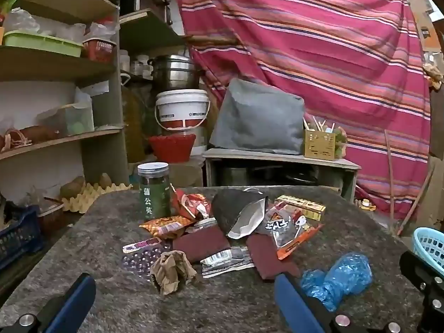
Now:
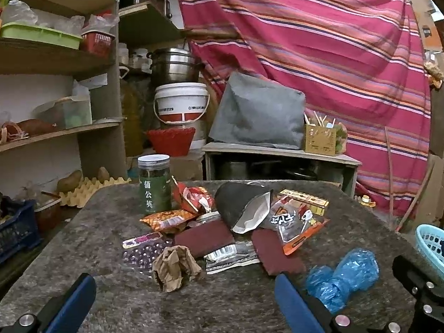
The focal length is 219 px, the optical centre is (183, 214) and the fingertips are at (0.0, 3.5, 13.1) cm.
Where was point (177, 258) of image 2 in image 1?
[173, 263]
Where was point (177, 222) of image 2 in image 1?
[175, 228]
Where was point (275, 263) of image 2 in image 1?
[270, 267]
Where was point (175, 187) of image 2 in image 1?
[173, 194]
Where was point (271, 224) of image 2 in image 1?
[266, 230]
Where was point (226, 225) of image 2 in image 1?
[222, 231]
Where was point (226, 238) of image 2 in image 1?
[222, 243]
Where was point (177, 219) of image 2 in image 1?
[175, 225]
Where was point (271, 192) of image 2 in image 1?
[267, 198]
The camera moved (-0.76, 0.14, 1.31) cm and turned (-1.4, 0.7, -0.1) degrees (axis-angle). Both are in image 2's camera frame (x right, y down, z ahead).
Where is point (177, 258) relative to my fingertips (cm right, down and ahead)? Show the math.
In image 1: (173, 263)
Lens distortion: small
With the camera's turn undone = (173, 263) rotated by (1.4, -0.7, 0.1) degrees = (170, 257)
Parallax in x = 170 − 177 = -7 px, too small to triangulate
Depth by eye ≈ 25.6 cm
Right of the camera ≈ -0.8 cm
Down from the camera ≈ 5.3 cm
Offset = (right, down, depth) − fingertips = (-0.8, 5.3, 25.6) − (0.0, 3.5, 13.1) = (-0.8, 1.8, 12.5) cm
Between the fingers? no
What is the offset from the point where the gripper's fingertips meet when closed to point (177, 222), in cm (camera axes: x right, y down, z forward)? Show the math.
In image 1: (175, 228)
Lens distortion: small
With the camera's turn undone = (175, 228) rotated by (1.4, -0.7, 0.1) degrees = (172, 223)
Parallax in x = 172 − 177 = -5 px, too small to triangulate
Depth by eye ≈ 33.7 cm
Right of the camera = (x − centre x) × depth ÷ focal length = (177 − 183) × 33.7 ÷ 219 = -0.9 cm
Down from the camera = (y − centre y) × depth ÷ focal length = (222 − 214) × 33.7 ÷ 219 = 1.2 cm
Offset = (right, down, depth) − fingertips = (-0.9, 1.2, 33.7) − (0.0, 3.5, 13.1) = (-0.9, -2.3, 20.6) cm
Between the fingers? no
